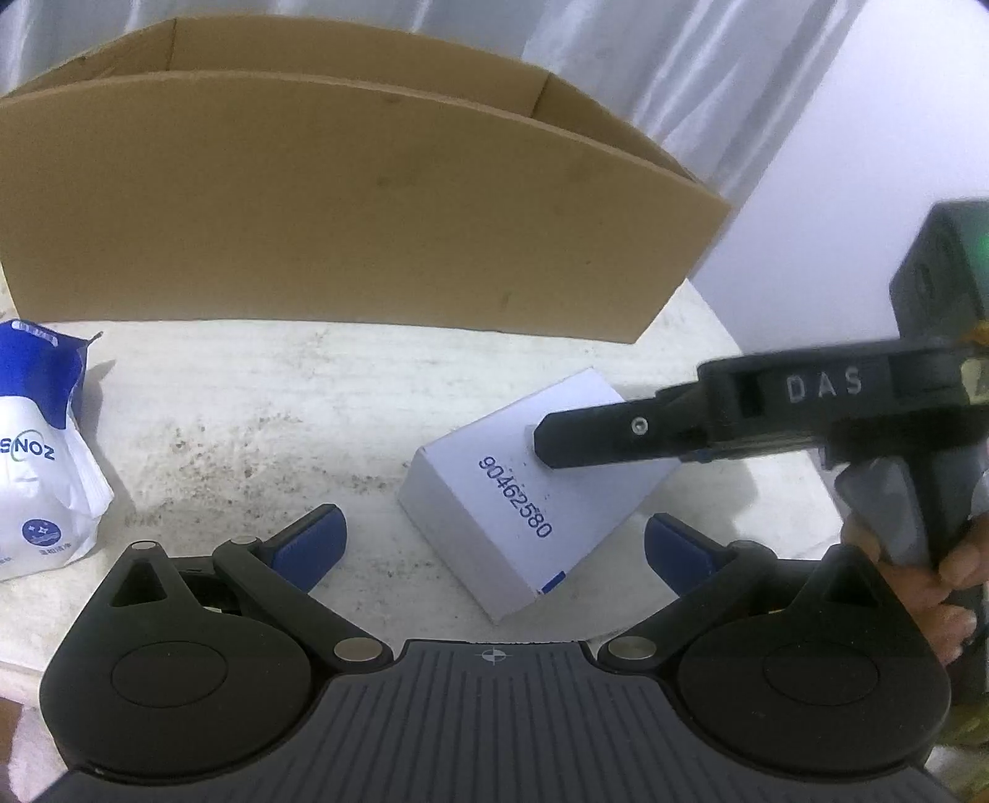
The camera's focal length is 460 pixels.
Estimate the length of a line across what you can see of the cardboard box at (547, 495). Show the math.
Real size ≈ 6.7 cm
Opposite edges: (483, 418), (593, 549)
Size in pixels = √((593 − 483)² + (549 − 418)²) = 171 px
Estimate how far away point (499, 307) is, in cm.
27.0
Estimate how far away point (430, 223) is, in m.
0.208
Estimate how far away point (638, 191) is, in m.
0.223
